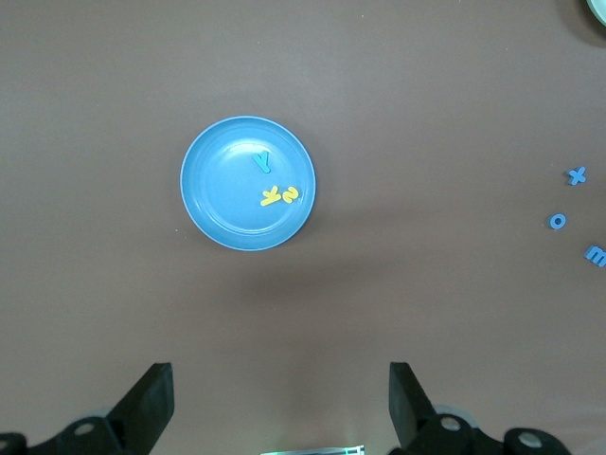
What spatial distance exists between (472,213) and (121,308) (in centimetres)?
58.9

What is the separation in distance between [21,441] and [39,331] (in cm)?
63.9

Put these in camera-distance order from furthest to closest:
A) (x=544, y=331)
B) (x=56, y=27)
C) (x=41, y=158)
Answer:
(x=544, y=331), (x=41, y=158), (x=56, y=27)

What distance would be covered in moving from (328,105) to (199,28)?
209 mm

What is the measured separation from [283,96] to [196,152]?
151 mm

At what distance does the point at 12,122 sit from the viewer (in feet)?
1.742

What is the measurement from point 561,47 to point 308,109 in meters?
0.378

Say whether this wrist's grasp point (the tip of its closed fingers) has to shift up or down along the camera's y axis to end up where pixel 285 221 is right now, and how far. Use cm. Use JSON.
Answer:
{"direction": "up", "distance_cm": 7.8}

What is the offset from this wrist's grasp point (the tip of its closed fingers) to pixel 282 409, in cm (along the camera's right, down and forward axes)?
(-3.2, 25.7, 49.0)

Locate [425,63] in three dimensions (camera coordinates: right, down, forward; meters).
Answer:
(0.173, -0.244, 0.527)

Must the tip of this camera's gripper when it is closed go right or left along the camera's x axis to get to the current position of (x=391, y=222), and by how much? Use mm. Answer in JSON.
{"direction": "right", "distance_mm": 145}

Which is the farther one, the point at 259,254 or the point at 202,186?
the point at 259,254

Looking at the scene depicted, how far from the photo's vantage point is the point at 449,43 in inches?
20.54

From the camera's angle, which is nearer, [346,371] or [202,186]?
[202,186]

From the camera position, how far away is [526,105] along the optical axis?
0.545 meters

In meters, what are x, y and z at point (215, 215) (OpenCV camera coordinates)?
(-0.139, -0.025, 0.563)

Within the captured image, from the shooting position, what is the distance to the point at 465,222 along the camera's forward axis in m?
0.584

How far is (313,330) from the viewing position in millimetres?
619

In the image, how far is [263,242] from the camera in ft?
1.861

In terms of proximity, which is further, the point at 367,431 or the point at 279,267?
the point at 367,431

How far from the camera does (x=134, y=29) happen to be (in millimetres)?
507

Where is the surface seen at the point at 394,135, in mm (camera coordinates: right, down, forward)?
(133, -145, 550)

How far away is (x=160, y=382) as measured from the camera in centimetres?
13.6

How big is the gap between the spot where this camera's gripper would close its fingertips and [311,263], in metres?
0.429

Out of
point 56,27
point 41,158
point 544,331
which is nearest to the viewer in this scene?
point 56,27

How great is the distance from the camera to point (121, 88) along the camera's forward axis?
524 mm

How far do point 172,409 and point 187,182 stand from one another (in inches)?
17.00
